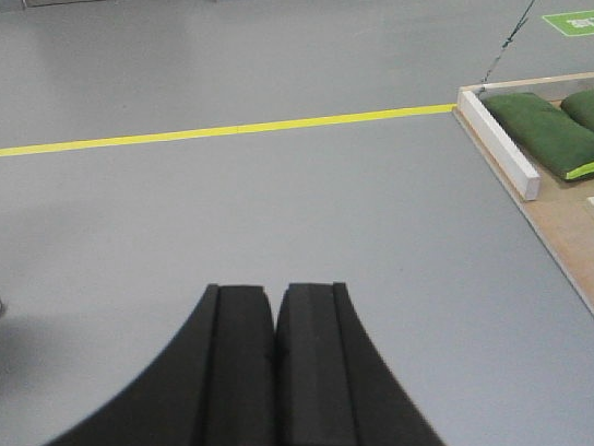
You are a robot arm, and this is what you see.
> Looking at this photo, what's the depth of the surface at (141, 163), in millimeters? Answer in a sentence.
Looking through the camera, the surface at (141, 163) is about 1758 mm away.
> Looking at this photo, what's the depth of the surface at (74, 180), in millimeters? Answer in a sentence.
Looking through the camera, the surface at (74, 180) is about 1710 mm away.
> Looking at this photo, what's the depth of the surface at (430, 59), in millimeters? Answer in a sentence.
Looking through the camera, the surface at (430, 59) is about 2207 mm away.
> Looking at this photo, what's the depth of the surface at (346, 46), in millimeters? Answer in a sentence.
Looking through the camera, the surface at (346, 46) is about 2366 mm away.
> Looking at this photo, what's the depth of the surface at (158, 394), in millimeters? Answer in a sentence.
Looking through the camera, the surface at (158, 394) is about 97 mm away.
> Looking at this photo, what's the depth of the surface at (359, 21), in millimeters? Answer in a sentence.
Looking through the camera, the surface at (359, 21) is about 2574 mm away.
